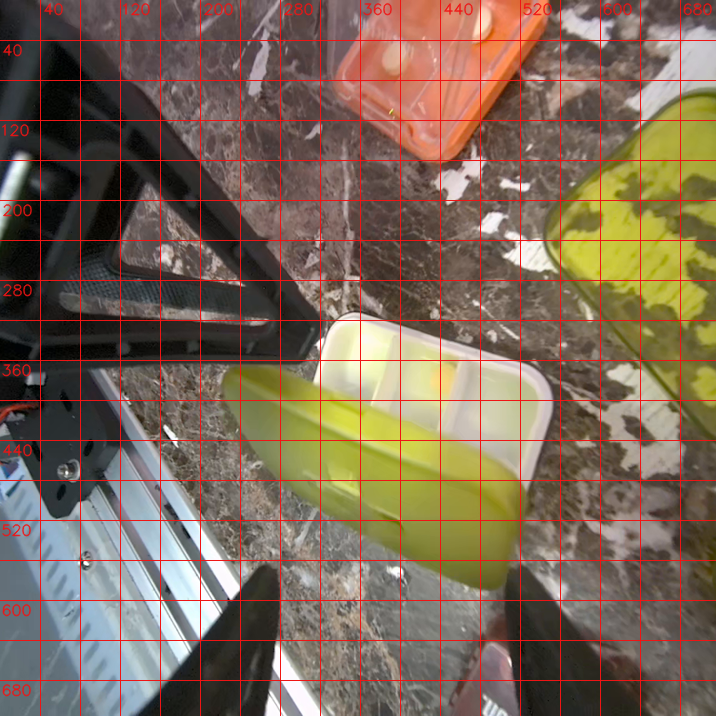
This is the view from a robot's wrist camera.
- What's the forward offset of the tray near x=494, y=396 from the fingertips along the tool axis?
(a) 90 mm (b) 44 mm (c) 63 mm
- (c) 63 mm
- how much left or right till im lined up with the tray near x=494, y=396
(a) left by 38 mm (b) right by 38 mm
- (b) right by 38 mm
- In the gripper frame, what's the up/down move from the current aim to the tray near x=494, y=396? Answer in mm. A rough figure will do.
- Up by 11 mm
